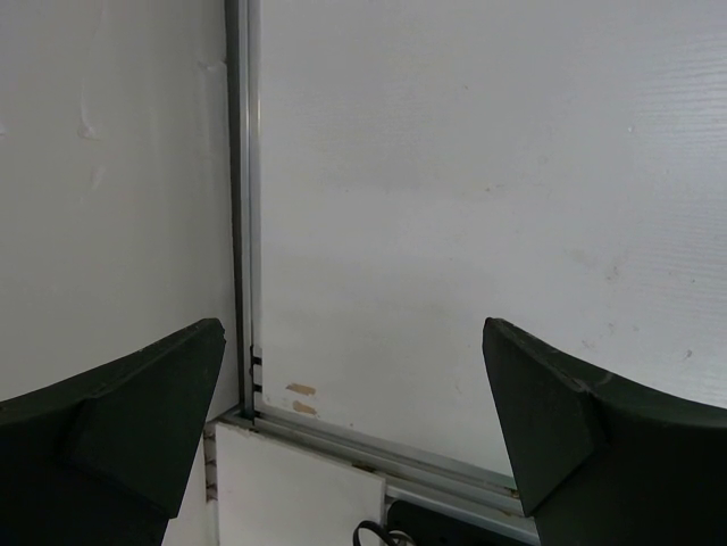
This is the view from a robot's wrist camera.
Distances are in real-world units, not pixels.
1. how far between the spot at pixel column 375, row 100 and the spot at pixel column 257, row 27
13.8 cm
2. Depth estimate for the spot at pixel column 314, row 193, please.
36.7 cm
3. how far apart the spot at pixel column 131, row 180 and the spot at pixel column 684, row 296
41.4 cm
4. From the camera, how far is the spot at pixel column 131, row 180?
37.2 cm
5. The spot at pixel column 257, row 27 nearer to the lens than the spot at pixel column 412, row 87? Yes or no?
no
